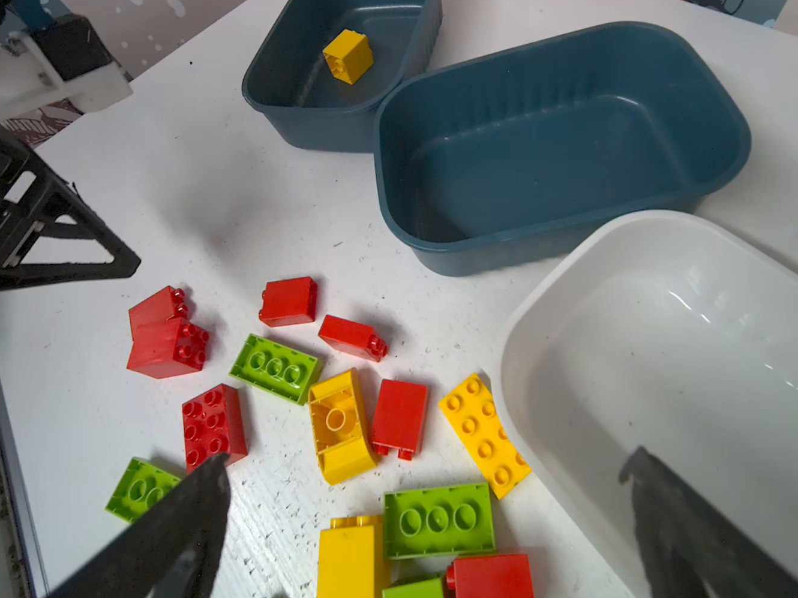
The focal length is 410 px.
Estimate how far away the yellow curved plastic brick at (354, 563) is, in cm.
22.0
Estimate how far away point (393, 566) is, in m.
0.235
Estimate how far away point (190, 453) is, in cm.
27.0
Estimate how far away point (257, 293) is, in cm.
34.8
